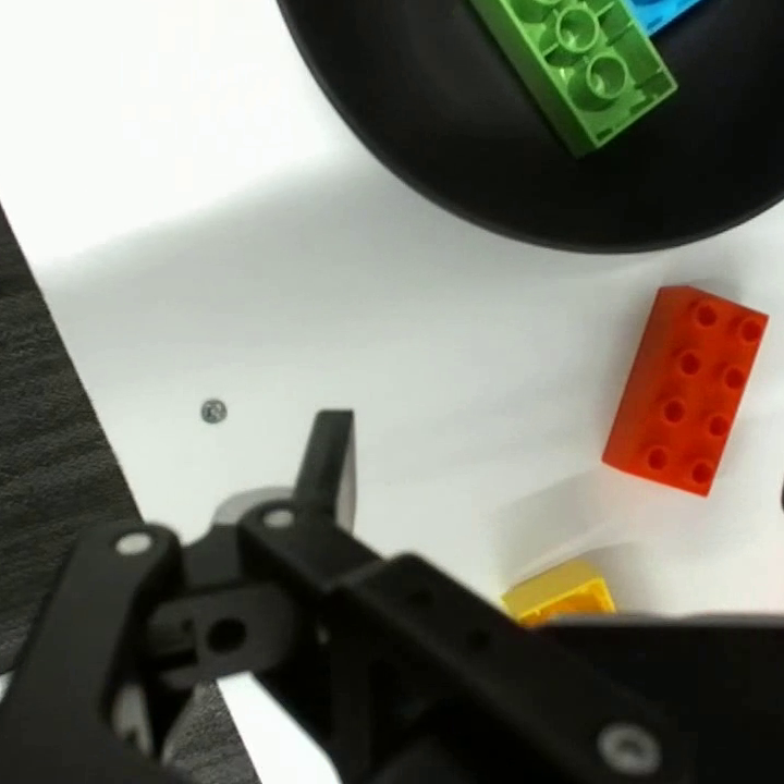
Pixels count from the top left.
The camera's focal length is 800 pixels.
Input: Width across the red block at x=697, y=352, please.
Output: About 36 mm.
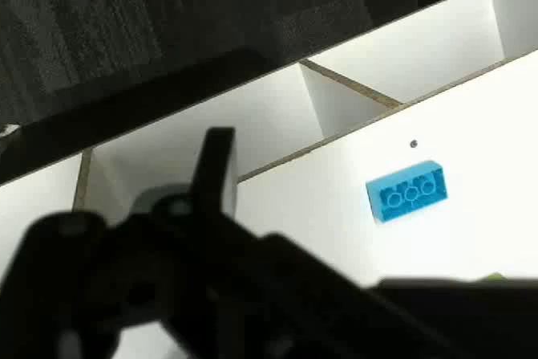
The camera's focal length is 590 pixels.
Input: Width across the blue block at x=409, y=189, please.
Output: About 37 mm.
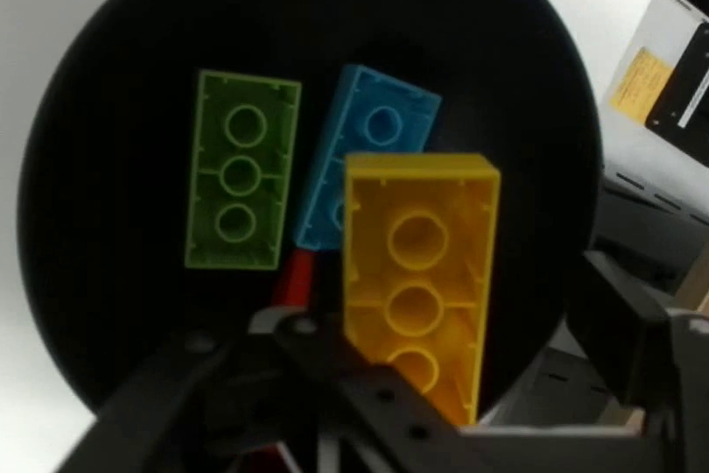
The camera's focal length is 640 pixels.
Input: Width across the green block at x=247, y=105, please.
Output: About 31 mm.
